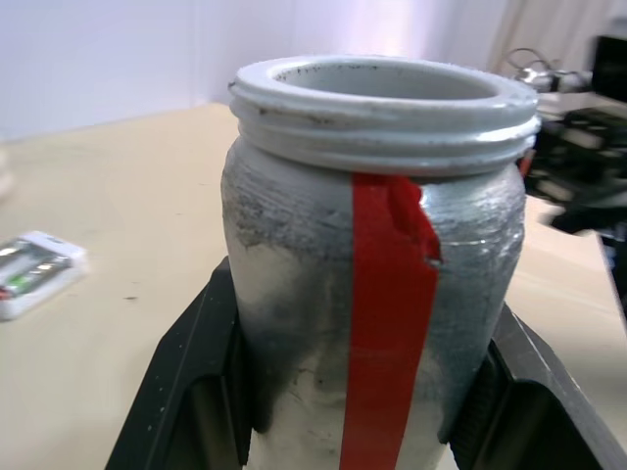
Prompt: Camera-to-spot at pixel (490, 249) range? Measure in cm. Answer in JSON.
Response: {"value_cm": 5.6}

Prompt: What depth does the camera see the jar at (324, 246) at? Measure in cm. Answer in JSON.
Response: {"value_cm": 5.4}

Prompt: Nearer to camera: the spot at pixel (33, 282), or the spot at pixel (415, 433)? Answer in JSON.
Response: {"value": "spot at pixel (415, 433)"}

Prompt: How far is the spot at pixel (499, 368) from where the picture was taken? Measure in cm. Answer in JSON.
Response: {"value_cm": 6.0}

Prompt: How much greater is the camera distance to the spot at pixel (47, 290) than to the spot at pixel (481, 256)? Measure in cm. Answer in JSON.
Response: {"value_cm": 23.8}

